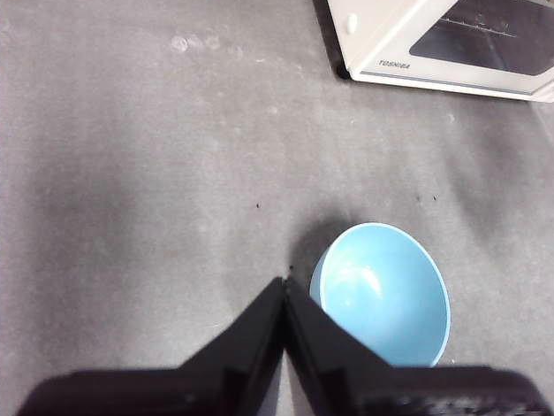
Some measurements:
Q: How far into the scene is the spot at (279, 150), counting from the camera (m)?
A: 0.384 meters
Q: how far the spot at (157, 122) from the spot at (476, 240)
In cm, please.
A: 35.8 centimeters
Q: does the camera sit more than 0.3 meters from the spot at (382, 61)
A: yes
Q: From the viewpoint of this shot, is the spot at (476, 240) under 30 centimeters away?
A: no
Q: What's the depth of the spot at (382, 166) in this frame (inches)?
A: 16.9 inches
